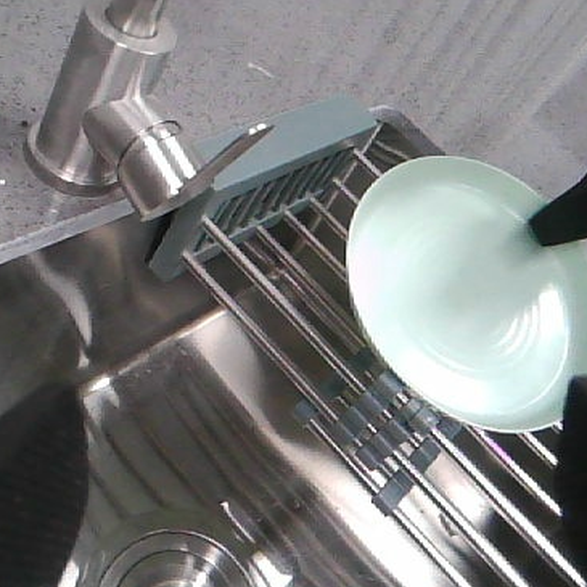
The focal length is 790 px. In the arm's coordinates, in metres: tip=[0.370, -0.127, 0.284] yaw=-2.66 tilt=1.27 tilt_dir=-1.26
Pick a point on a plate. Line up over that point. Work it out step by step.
Plate: pixel (467, 291)
Spot straight below the gripper: below the picture
Offset right in the picture ~ 0.198 m
Offset up in the picture ~ 0.268 m
Picture right, in the arm's axes = (cos(yaw), sin(yaw)) = (cos(-2.66), sin(-2.66)) = (-0.886, -0.463)
Picture up, in the arm's axes = (-sin(yaw), cos(yaw)) = (0.463, -0.886)
Move = offset right * picture right + offset up * picture up = 0.198 * (-0.886, -0.463) + 0.268 * (0.463, -0.886) = (-0.051, -0.329) m
Goal = tip + move = (0.370, -0.127) + (-0.051, -0.329) = (0.319, -0.456) m
Distance to move = sqrt((-0.051)**2 + (-0.329)**2) = 0.333 m
Lined up before the move (within 0.02 m)? 0.333 >= 0.02, so no
